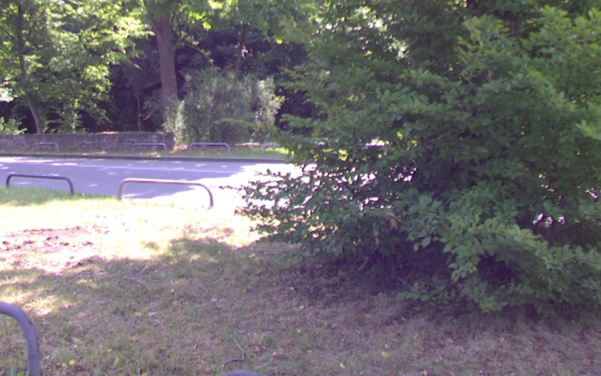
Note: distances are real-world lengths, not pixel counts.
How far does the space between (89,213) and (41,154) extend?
2065 centimetres

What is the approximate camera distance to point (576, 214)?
160 inches

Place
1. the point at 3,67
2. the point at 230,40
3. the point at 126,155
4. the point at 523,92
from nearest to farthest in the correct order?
the point at 523,92 < the point at 126,155 < the point at 3,67 < the point at 230,40

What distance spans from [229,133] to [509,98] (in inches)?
890

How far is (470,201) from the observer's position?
4063mm

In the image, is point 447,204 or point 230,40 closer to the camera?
point 447,204

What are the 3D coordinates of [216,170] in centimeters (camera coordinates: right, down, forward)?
(-218, -42, 1720)

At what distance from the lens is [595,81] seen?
13.3 ft

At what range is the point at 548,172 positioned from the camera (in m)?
4.27

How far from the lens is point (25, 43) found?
29199mm

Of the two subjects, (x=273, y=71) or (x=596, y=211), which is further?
(x=273, y=71)

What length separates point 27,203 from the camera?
9.77 metres

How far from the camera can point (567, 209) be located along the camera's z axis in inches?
164

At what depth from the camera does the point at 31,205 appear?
30.8ft

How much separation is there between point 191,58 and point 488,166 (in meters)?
41.3

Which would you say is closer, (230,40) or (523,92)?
(523,92)

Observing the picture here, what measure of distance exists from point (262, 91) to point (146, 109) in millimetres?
20728

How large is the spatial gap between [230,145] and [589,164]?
2251 centimetres

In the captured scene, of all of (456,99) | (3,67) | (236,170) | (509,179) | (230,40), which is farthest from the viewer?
(230,40)

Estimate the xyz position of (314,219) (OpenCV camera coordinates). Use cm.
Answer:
(13, 34, 789)

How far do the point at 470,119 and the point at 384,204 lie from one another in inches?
37.6

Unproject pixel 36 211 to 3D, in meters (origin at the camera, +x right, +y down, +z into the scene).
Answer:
(-3.65, 0.33, 8.98)

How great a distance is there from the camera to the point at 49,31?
91.8ft
